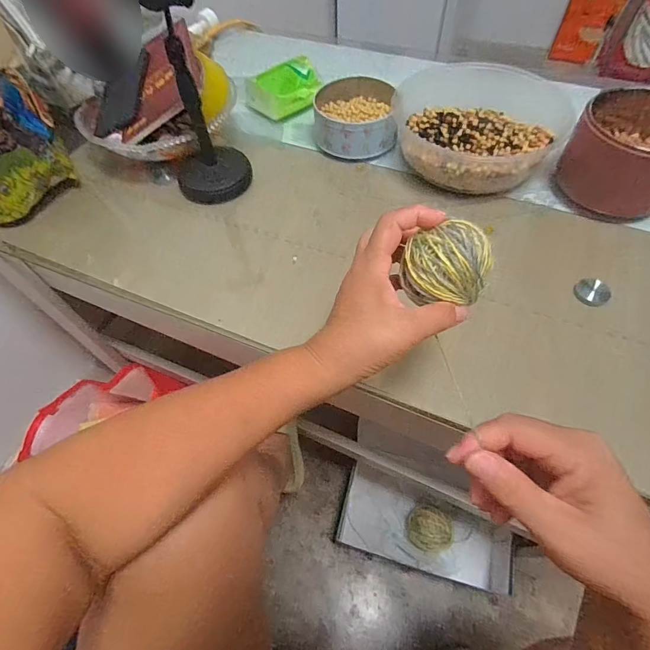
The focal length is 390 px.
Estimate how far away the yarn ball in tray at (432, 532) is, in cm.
76.8
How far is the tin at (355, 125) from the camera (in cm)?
60.5
